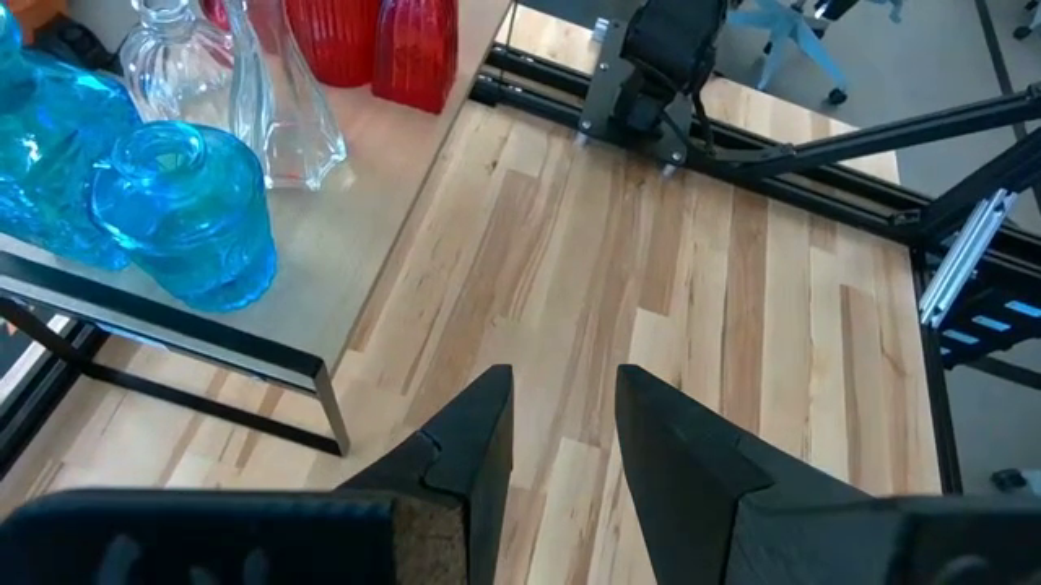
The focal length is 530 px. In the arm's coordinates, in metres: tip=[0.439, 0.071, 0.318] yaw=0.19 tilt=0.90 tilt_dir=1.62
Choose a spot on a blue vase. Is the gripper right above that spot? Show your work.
Blue vase: at (179, 202)
Going straight down, the gripper lands at: (463, 548)
Offset right in the picture ≈ -0.142 m
Offset up in the picture ≈ 0.107 m
Picture right, in the arm's axes = (cos(yaw), sin(yaw)) = (cos(0.19), sin(0.19)) = (0.982, 0.189)
Picture up, in the arm's axes = (-sin(yaw), cos(yaw)) = (-0.189, 0.982)
Move = offset right × picture right + offset up × picture up = -0.142 × (0.982, 0.189) + 0.107 × (-0.189, 0.982) = (-0.160, 0.078) m
Target = tip + move = (0.439, 0.071) + (-0.160, 0.078) = (0.279, 0.149) m
Length of the move = √((-0.160)² + 0.078²) = 0.178 m
Lined up (within 0.02 m)? 0.178 ≥ 0.02, so no
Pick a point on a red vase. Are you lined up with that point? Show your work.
Red vase: at (417, 39)
Going straight down, the gripper lands at: (463, 548)
Offset right in the picture ≈ -0.062 m
Offset up in the picture ≈ 0.277 m
Picture right, in the arm's axes = (cos(yaw), sin(yaw)) = (cos(0.19), sin(0.19)) = (0.982, 0.189)
Picture up, in the arm's axes = (-sin(yaw), cos(yaw)) = (-0.189, 0.982)
Move = offset right × picture right + offset up × picture up = -0.062 × (0.982, 0.189) + 0.277 × (-0.189, 0.982) = (-0.113, 0.260) m
Target = tip + move = (0.439, 0.071) + (-0.113, 0.260) = (0.326, 0.331) m
Length of the move = √((-0.113)² + 0.260²) = 0.283 m
Lined up (within 0.02 m)? 0.283 ≥ 0.02, so no
